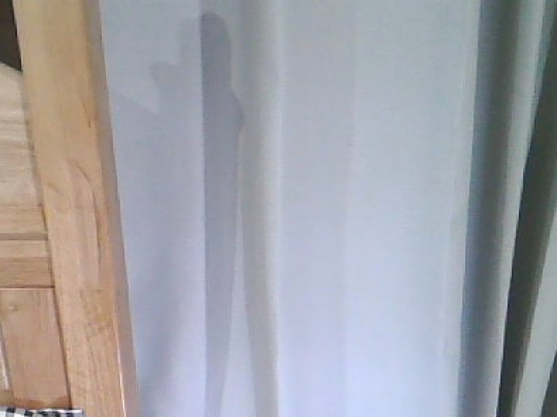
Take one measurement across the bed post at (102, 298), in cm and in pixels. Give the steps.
Real size ≈ 7.3 cm
Edge pixels: (58, 304), (127, 296)
Size in the image = √((127 − 58)² + (304 − 296)²) = 69 px
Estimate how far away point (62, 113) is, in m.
0.654
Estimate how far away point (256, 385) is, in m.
0.859
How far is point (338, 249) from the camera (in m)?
0.824
